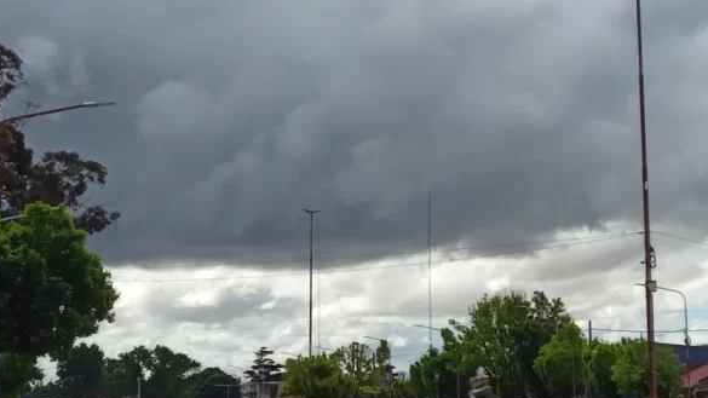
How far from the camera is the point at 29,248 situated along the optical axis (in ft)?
137

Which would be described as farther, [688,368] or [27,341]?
[688,368]

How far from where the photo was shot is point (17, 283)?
135ft

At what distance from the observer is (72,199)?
6176cm

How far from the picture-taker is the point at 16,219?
45324mm

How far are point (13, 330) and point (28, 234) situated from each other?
365 cm

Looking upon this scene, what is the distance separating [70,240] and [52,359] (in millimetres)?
7653

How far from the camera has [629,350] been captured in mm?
78279

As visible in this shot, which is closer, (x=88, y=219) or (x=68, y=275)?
(x=68, y=275)

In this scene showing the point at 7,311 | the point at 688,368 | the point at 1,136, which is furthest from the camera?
the point at 688,368

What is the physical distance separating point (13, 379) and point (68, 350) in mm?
35658

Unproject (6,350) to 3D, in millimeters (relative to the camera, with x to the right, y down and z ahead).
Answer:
(-13214, 5755, 42836)

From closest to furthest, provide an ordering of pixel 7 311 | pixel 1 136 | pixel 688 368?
pixel 7 311
pixel 1 136
pixel 688 368

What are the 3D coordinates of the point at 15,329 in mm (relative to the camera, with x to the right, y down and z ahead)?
(-12665, 4884, 42067)

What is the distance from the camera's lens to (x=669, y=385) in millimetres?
75824

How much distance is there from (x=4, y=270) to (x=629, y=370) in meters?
49.2

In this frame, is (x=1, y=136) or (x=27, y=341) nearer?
(x=27, y=341)

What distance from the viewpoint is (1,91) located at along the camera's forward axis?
5677 cm

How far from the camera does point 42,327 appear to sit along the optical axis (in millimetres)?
41859

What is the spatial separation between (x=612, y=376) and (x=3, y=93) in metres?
46.0

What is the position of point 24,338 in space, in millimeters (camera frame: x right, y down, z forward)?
(-12514, 5291, 42788)

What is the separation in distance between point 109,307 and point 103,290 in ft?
4.24

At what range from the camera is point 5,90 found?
187ft
